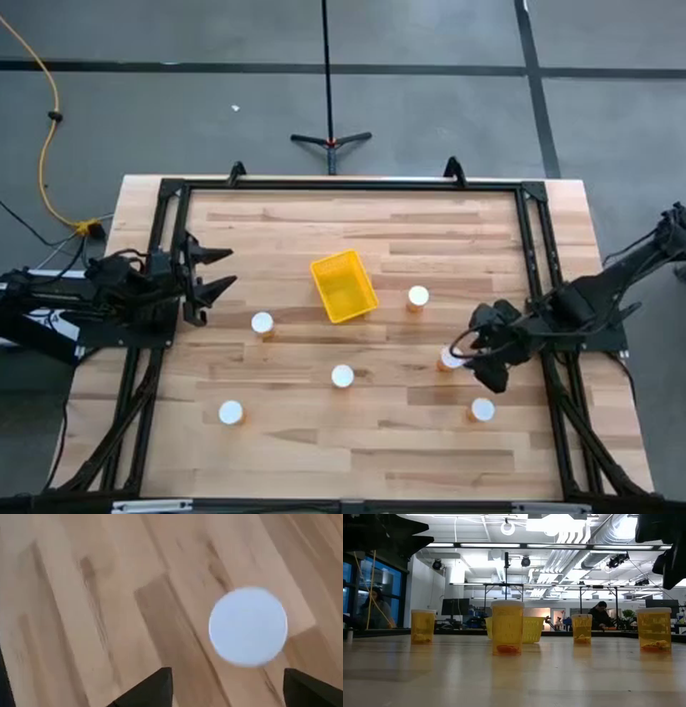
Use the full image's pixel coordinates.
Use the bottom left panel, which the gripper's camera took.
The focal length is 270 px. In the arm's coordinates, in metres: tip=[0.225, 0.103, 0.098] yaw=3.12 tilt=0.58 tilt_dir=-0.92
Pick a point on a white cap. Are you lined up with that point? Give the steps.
White cap: at (249, 625)
Spot straight below the gripper: (255, 671)
Gap right in the image ≈ -0.004 m
Gap up in the image ≈ 0.025 m
Image right, in the arm's axes = (cos(yaw), sin(yaw)) = (cos(3.12), sin(3.12)) = (-1.000, 0.022)
Image up, in the arm's axes = (-sin(yaw), cos(yaw)) = (-0.022, -1.000)
Move = gap right × image right + gap up × image up = -0.004 × (-1.000, 0.022) + 0.025 × (-0.022, -1.000) = (0.003, -0.025) m
New position = tip + move = (0.225, 0.103) + (0.003, -0.025) = (0.228, 0.078) m
Length of the move = √(0.003² + (-0.025)²) = 0.025 m
Lined up (within 0.02 m)? 0.025 ≥ 0.02, so no
